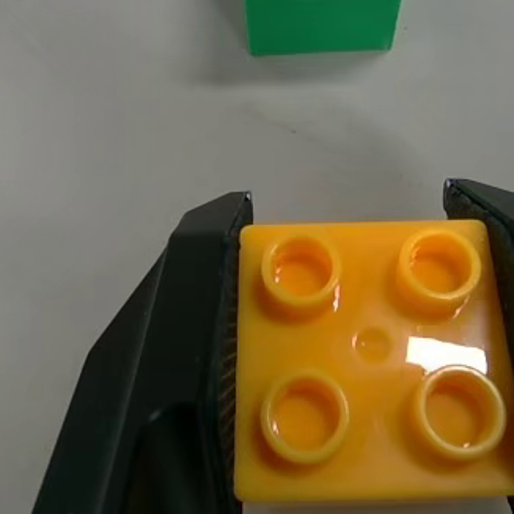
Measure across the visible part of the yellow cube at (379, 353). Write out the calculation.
True span ≈ 3.4 cm
Edges: (376, 224), (383, 499)
Span in pixels = sqrt((383 - 376)^2 + (499 - 224)^2) = 275 px
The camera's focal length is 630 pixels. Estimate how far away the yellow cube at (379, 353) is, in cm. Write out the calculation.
Depth = focal length * true span / span in pixels = 630 * 3.4 / 275 = 7.8 cm
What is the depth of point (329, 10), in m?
0.120
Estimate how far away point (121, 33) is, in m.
0.133
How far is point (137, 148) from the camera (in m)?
0.119
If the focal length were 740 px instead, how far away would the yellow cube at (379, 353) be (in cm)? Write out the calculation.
Depth = focal length * true span / span in pixels = 740 * 3.4 / 275 = 9.1 cm
